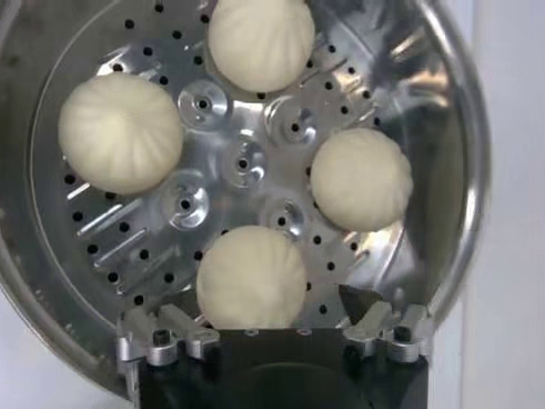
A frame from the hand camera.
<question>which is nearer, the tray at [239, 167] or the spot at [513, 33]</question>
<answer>tray at [239, 167]</answer>
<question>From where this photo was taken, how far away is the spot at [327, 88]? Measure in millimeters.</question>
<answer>289</answer>
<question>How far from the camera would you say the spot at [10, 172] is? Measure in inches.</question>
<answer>7.5</answer>
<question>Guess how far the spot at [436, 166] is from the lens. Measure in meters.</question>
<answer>0.255</answer>
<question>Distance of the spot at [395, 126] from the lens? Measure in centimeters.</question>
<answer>28.5</answer>
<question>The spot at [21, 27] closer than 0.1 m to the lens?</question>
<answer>no</answer>
